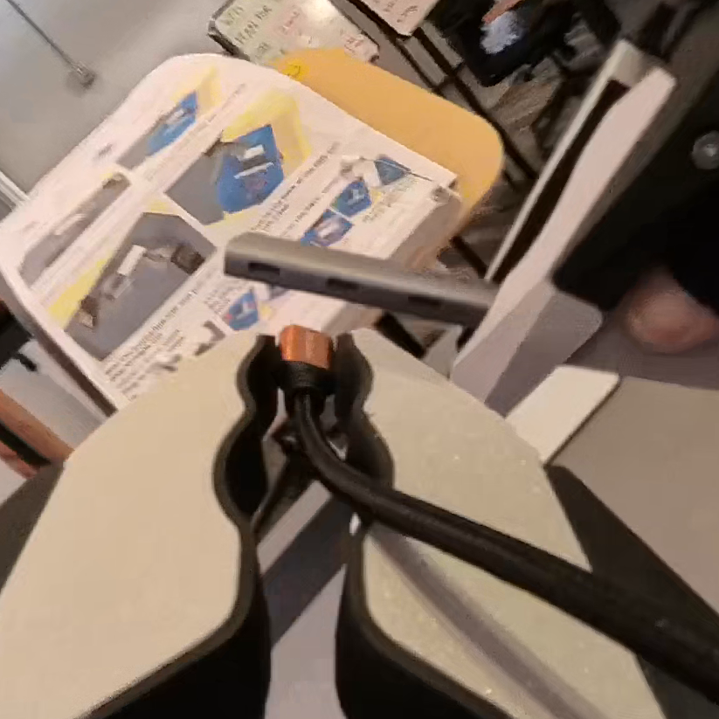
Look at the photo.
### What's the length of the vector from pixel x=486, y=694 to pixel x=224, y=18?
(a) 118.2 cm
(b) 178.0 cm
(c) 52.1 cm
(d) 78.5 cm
b

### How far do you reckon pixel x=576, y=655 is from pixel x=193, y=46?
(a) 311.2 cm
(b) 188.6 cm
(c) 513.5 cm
c

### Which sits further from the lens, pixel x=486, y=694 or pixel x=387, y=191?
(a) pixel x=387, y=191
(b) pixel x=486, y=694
a

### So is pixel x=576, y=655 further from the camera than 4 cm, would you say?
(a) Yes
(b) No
a

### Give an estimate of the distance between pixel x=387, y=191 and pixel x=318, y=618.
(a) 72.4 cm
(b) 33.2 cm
b

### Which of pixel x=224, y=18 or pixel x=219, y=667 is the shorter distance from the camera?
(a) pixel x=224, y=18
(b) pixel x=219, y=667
b

